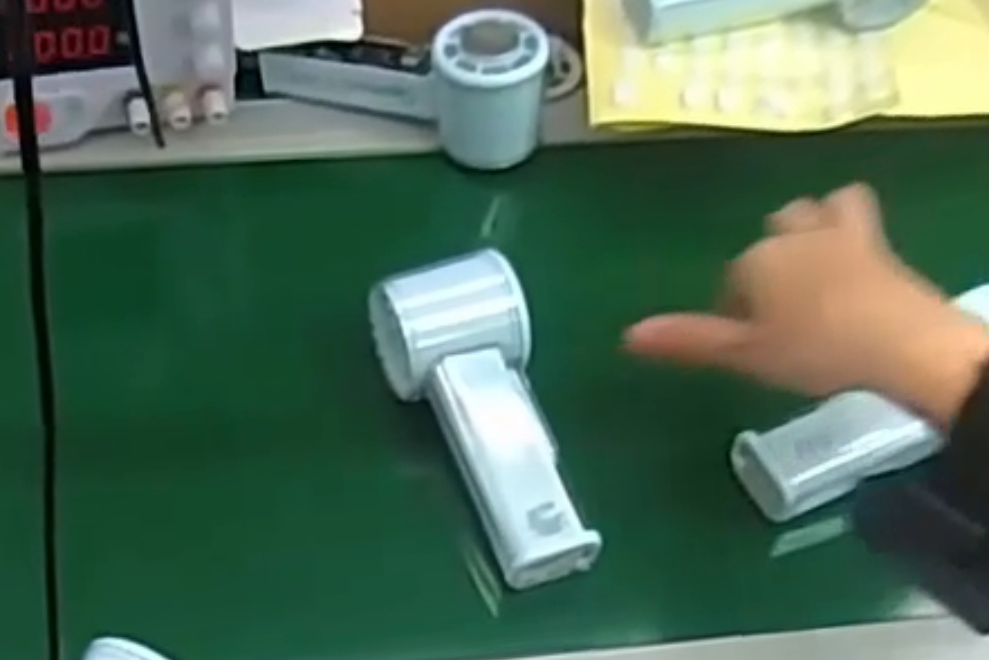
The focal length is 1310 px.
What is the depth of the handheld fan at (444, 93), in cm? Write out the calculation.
Endpoints: (262, 89), (549, 89)
True span ≈ 14.8 cm
Apparent span = 549 - 262 = 287 px
Depth = focal length × true span / apparent span = 1310 × 14.8 / 287 = 67.6 cm
